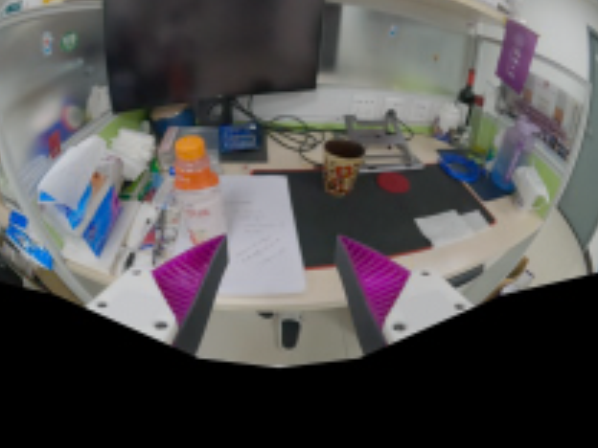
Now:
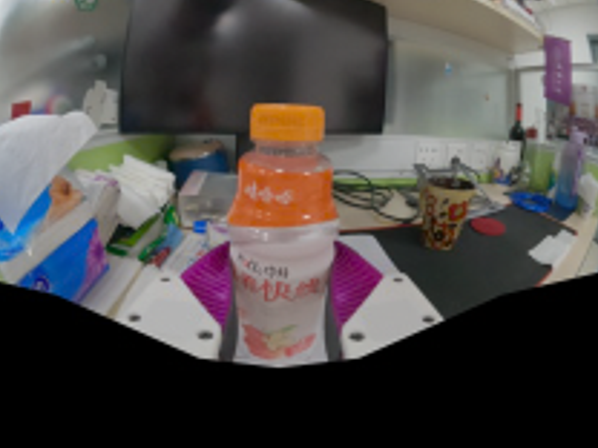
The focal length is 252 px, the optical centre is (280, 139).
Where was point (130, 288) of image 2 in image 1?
[135, 218]
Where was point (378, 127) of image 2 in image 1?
[312, 86]
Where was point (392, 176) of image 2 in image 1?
[329, 121]
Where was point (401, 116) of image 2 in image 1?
[340, 72]
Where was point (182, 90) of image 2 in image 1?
[152, 78]
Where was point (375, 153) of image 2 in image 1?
[313, 103]
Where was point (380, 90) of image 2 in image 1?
[315, 56]
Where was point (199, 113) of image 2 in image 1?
[166, 92]
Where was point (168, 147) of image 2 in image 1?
[150, 106]
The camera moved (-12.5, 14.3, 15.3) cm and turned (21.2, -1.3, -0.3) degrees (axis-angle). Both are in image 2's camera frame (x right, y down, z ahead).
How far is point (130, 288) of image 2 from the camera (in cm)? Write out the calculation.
Match in image 1: (135, 218)
Lens distortion: too large to triangulate
Depth by eye ~ 19.4 cm
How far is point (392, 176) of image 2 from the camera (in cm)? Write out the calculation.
Match in image 1: (329, 121)
Lens distortion: too large to triangulate
Depth by eye ~ 63.5 cm
